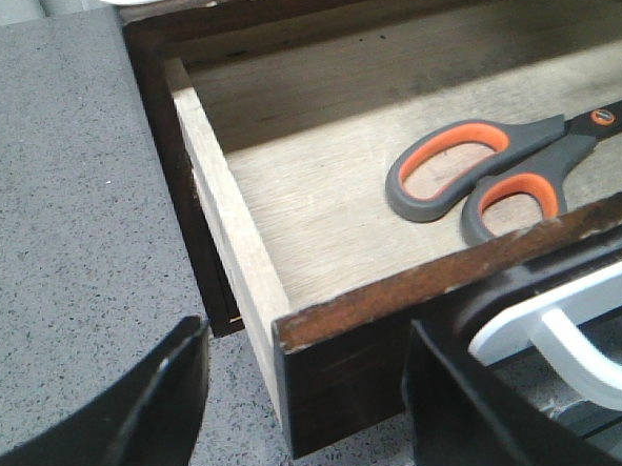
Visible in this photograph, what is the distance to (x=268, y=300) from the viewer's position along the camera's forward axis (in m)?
0.128

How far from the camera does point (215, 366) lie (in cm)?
32.1

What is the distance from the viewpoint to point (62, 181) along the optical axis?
16.96 inches

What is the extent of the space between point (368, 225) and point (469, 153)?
0.235 ft

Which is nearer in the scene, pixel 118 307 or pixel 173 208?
pixel 173 208

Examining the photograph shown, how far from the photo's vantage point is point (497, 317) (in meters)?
0.137

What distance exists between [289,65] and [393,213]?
10.8cm

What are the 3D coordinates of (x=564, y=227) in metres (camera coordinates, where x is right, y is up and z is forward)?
(0.060, 0.001, 0.125)

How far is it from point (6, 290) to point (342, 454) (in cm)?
25.0

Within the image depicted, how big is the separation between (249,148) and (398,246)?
0.279 ft

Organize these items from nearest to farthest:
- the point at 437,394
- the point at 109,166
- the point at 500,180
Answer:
the point at 437,394 → the point at 500,180 → the point at 109,166

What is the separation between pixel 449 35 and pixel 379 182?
13.5cm

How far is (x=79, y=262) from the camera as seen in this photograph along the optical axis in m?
0.375

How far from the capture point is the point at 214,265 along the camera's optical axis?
11.05 inches

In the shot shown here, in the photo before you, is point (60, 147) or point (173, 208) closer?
point (173, 208)

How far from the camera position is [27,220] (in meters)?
0.402

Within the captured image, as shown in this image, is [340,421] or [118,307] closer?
[340,421]

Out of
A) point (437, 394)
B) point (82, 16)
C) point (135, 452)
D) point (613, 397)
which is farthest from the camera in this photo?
point (82, 16)

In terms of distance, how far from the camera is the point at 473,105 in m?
0.285

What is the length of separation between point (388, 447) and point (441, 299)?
0.649ft

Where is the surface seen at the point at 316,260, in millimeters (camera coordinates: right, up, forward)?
(2, -11, 219)

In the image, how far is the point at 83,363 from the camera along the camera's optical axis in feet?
1.062

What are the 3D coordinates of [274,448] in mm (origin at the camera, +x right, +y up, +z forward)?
(-20, -117, 290)
